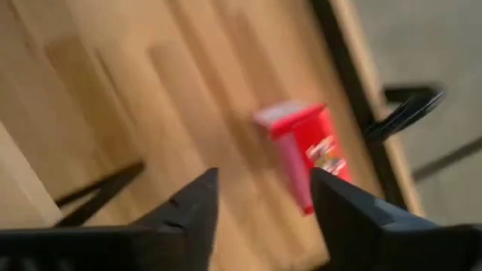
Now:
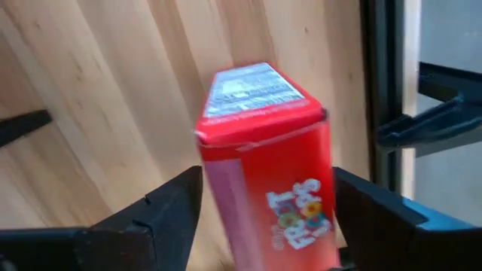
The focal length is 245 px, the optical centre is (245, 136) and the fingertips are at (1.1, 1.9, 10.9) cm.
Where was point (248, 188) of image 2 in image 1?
[298, 146]
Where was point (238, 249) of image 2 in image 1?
[296, 182]
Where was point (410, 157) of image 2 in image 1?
[395, 146]
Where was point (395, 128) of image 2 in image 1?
[376, 126]
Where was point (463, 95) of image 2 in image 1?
[415, 95]
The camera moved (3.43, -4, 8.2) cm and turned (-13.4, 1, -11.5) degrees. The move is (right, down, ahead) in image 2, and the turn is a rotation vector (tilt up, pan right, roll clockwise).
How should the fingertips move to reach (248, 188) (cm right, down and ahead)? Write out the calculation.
In image 1: (298, 146)
Lens distortion: small
Corrected for the turn = (298, 146) rotated by (13.4, -1, 11.5) degrees = (297, 99)
Disparity in y = 99 − 188 = -89 px
Pixels from centre = 99 − 136 = -37 px
Depth = (focal length × move down − pixels from centre × move ahead) / disparity = (245 × (-4) − (-37) × 8.2) / (-89) = (-980 − (-303.4)) / (-89) = -676.6 / (-89) = 7.6 cm
Right of the camera = (x − centre x) × depth / focal length = (248 − 245) × 7.6 / 245 = 0.1 cm
Down from the camera = (y − centre y) × depth / focal length = (188 − 136) × 7.6 / 245 = 1.6 cm
From the fingertips = (right, down, depth) − fingertips = (0.1, 1.6, 7.6) − (1.1, 1.9, 10.9) = (-1.0, -0.3, -3.3) cm
Between the fingers? maybe
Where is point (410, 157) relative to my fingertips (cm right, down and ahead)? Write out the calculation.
In image 1: (395, 146)
Lens distortion: small
Corrected for the turn = (395, 146) rotated by (13.4, -1, 11.5) degrees = (390, 118)
Disparity in y = 118 − 157 = -39 px
Pixels from centre = 118 − 136 = -18 px
Depth = (focal length × move down − pixels from centre × move ahead) / disparity = (245 × (-4) − (-18) × 8.2) / (-39) = (-980 − (-147.6)) / (-39) = -832.4 / (-39) = 21.3 cm
Right of the camera ≈ 14.5 cm
Down from the camera ≈ 1.9 cm
From the fingertips = (right, down, depth) − fingertips = (14.5, 1.9, 21.3) − (1.1, 1.9, 10.9) = (13.4, 0.0, 10.4) cm
Between the fingers? no
